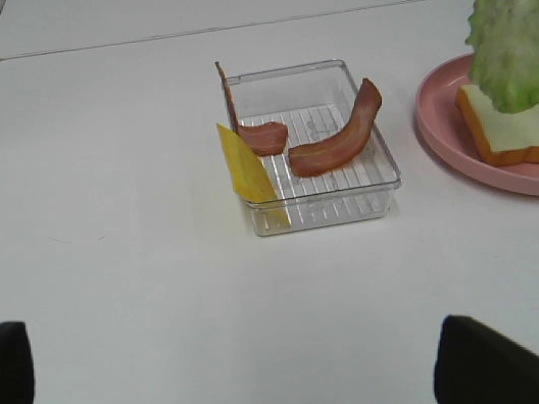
I need to line up with the lettuce at (516,37). How far sideways in metres?
0.223 right
Along the tool's up/down axis, how far is the lettuce at (516,37) from the gripper's pointing line in metres?
0.066 up
I need to line up with the bread slice at (527,136). How far sideways in metres?
0.273 right
After a 0.2 meters push forward along its pointing axis, is the end effector still shy of the bread slice at (527,136)? Reply YES or NO.
YES
0.2 meters forward along the gripper axis — would that still leave it short of the lettuce at (516,37)? Reply YES or NO.
YES
